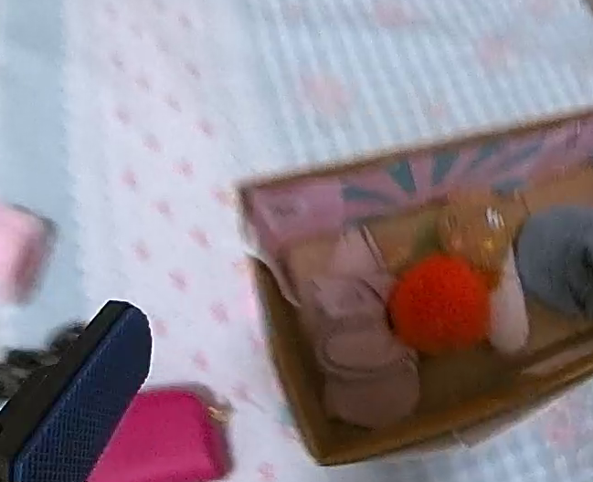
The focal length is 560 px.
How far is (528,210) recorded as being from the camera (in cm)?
42.7

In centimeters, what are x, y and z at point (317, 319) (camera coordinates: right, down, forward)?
(1.4, 5.5, 39.2)

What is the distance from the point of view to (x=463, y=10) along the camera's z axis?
51.3 cm

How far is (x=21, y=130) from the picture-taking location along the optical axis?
46.5 centimetres

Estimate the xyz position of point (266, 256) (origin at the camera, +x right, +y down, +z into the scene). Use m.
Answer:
(-0.019, 0.009, 0.345)

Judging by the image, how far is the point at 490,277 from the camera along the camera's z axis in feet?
1.292

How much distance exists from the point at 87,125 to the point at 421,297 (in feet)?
1.034

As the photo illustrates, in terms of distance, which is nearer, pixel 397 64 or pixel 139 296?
pixel 139 296

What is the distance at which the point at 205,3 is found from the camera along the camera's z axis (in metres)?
0.513

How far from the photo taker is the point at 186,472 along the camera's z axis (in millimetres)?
347

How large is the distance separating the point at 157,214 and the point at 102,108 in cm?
11.8

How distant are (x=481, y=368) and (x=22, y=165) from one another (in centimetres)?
41.2

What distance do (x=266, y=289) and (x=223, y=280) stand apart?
0.091m

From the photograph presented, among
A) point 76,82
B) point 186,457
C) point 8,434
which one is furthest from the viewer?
point 76,82

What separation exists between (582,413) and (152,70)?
46.5 cm

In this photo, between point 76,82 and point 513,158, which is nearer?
point 513,158

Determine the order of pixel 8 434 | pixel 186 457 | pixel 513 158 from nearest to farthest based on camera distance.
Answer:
pixel 8 434 < pixel 186 457 < pixel 513 158

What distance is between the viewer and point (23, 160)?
455mm

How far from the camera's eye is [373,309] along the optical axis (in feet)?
1.265

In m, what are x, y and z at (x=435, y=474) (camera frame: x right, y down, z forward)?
(0.092, 0.170, 0.372)

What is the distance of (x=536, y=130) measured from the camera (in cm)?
38.8

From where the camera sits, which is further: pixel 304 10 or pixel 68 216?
pixel 304 10

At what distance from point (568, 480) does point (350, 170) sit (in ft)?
0.918
